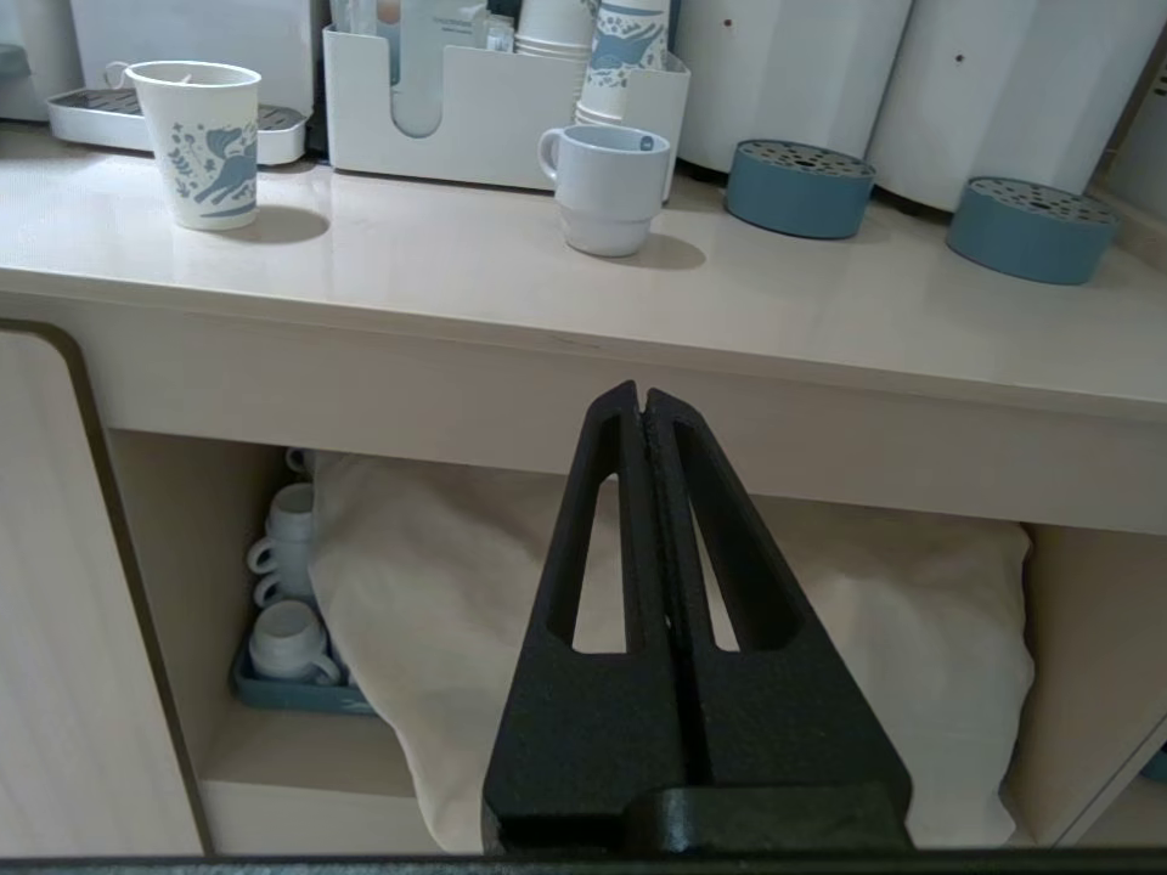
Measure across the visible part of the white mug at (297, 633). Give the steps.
True size ~ 7.3 cm
Endpoints: (291, 679), (302, 603)
Apparent size = sqrt((302 - 291)**2 + (679 - 603)**2) = 77 px
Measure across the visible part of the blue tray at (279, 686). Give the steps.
True size ~ 11.9 cm
Endpoints: (233, 668), (347, 714)
Apparent size = sqrt((347 - 233)**2 + (714 - 668)**2) = 123 px
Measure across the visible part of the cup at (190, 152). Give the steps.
True size ~ 10.6 cm
Endpoints: (188, 227), (193, 62)
Apparent size = sqrt((193 - 188)**2 + (227 - 62)**2) = 165 px
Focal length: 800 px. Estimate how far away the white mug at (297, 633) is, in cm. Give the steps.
Distance = focal length * true size / apparent size = 800 * 7.3 / 77 = 75.8 cm
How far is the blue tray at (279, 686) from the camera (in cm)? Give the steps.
Distance = focal length * true size / apparent size = 800 * 11.9 / 123 = 77.4 cm
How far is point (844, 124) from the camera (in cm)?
71.3
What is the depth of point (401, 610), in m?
0.732
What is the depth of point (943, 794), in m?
0.759
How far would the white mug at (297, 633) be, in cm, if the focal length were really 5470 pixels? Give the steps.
Distance = focal length * true size / apparent size = 5470 * 7.3 / 77 = 518.6 cm
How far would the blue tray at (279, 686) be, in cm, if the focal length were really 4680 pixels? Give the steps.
Distance = focal length * true size / apparent size = 4680 * 11.9 / 123 = 452.8 cm
